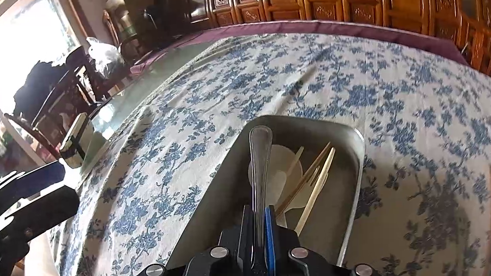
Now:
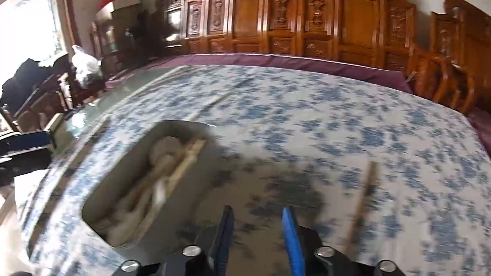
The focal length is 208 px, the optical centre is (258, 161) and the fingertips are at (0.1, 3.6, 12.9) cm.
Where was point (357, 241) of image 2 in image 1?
out of view
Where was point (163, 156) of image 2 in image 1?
[273, 175]
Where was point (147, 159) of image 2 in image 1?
[240, 175]
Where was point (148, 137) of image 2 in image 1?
[240, 141]
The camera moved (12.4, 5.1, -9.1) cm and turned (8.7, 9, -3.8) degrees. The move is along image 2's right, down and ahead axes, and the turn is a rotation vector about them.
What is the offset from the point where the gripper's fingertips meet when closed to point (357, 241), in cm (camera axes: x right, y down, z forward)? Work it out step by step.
Same point in image 1: out of view, so can't triangulate
Depth by eye: about 19.8 cm
Right of the camera: about 11.0 cm
Down from the camera: about 8.8 cm
Offset = (right, down, depth) - fingertips = (11.0, 8.8, 19.8) - (0.1, 3.6, 12.9) = (10.9, 5.2, 6.9) cm
Would the fingertips close on that exact spot? no
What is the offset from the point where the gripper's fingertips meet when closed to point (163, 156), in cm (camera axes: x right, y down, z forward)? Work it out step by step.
Same point in image 1: (273, 175)
Lens distortion: too large to triangulate
Depth by eye: about 28.6 cm
Right of the camera: about -14.2 cm
Down from the camera: about -0.7 cm
Offset = (right, down, depth) - fingertips = (-14.2, -0.7, 28.6) - (0.1, 3.6, 12.9) = (-14.3, -4.3, 15.7) cm
Would the fingertips close on that exact spot? no
